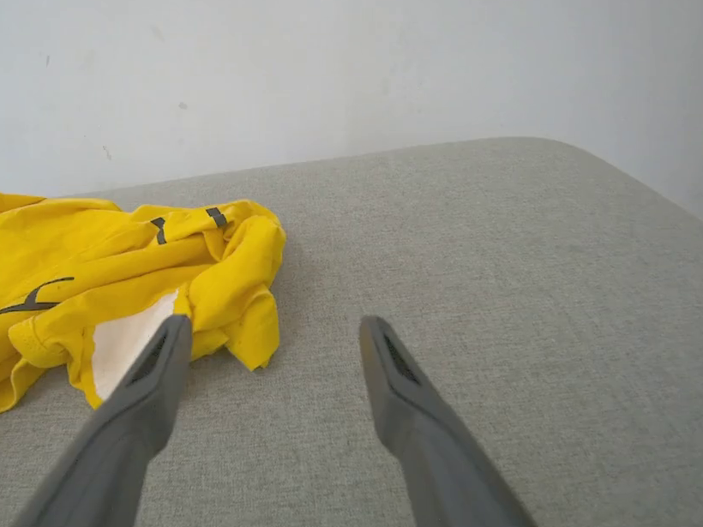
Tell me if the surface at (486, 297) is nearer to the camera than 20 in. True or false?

True.

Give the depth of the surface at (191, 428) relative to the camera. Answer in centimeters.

The camera is 19.2 cm from the surface at (191, 428).

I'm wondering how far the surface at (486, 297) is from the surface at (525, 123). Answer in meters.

Estimated: 0.442 m.

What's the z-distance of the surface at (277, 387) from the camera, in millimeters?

It's roughly 210 mm from the lens.

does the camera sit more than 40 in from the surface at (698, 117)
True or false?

False.

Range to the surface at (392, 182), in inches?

The surface at (392, 182) sits about 15.3 in away.

